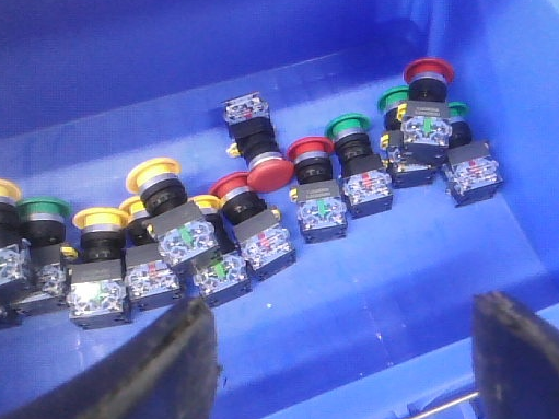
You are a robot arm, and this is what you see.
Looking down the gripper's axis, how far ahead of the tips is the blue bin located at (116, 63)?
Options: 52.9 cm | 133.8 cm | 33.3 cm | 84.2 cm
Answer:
33.3 cm
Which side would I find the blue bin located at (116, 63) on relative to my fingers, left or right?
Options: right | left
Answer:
left
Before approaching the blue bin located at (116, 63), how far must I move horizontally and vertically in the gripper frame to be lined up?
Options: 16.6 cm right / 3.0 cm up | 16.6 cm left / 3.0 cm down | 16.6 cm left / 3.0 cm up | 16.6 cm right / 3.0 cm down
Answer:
16.6 cm left / 3.0 cm up
